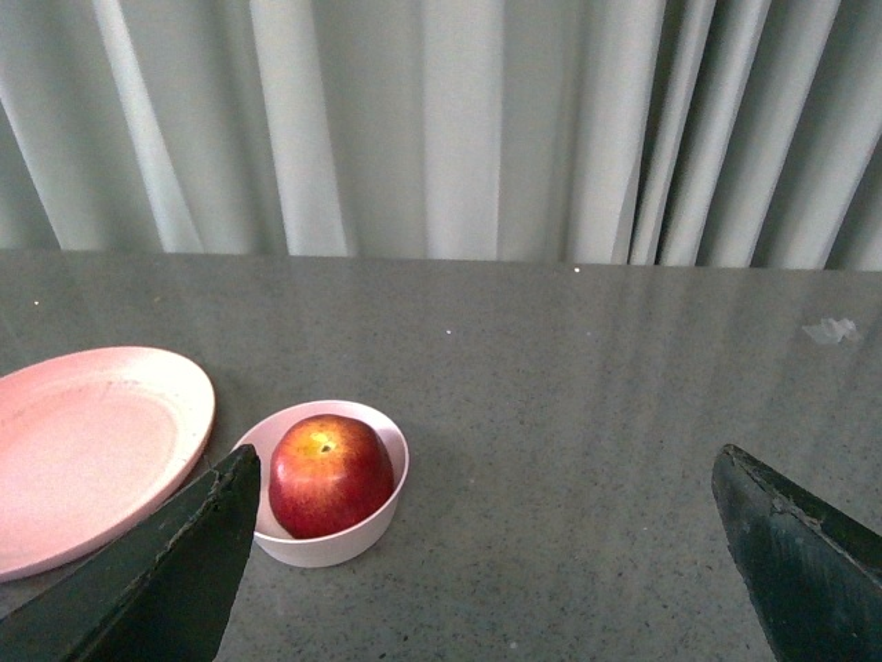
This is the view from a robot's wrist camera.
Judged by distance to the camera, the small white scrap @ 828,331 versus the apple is farther.
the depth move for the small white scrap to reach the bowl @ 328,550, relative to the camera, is closer
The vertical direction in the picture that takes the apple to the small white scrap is up.
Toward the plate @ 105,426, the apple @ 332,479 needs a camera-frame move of 219 mm to the left, 11 mm up and 125 mm forward.
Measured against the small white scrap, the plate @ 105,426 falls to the left in the image.
